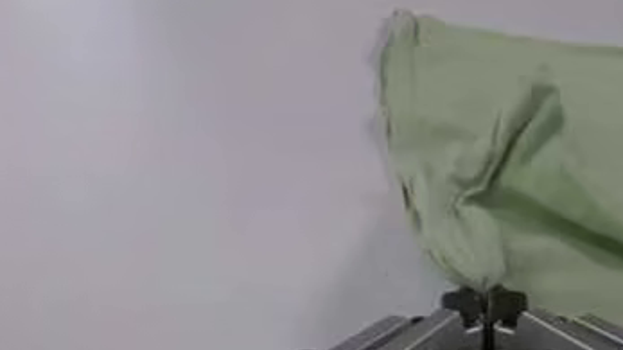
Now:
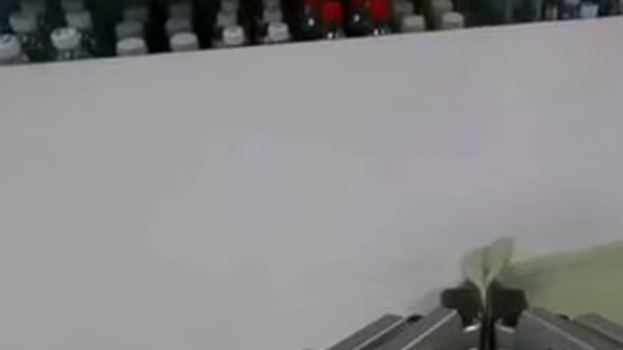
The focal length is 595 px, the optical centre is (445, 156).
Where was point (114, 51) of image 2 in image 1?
out of view
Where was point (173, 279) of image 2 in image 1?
[304, 11]
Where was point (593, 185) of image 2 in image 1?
[534, 35]
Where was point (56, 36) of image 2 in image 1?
out of view
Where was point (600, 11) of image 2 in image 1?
out of view
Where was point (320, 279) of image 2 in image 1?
[371, 27]
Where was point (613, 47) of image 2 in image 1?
out of view
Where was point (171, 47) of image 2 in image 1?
out of view
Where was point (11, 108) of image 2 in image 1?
out of view
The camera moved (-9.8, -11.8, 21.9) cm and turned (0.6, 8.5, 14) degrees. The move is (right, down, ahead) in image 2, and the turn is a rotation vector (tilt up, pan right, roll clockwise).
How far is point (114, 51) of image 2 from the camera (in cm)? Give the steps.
Match in image 1: out of view, so can't triangulate
Depth ~ 90.4 cm
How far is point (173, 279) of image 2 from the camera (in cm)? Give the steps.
Match in image 1: (304, 11)
Lens distortion: small
With the camera's turn undone = (304, 11) rotated by (-0.6, -8.5, -14) degrees = (175, 62)
Shift in y = 62 - 279 = -217 px
Pixels from centre = 62 - 156 = -94 px
Depth = (focal length * move down - pixels from centre * move ahead) / shift = (595 * (-11.8) - (-94) * 21.9) / (-217) = (-7021 - (-2058.6)) / (-217) = -4962.4 / (-217) = 22.9 cm
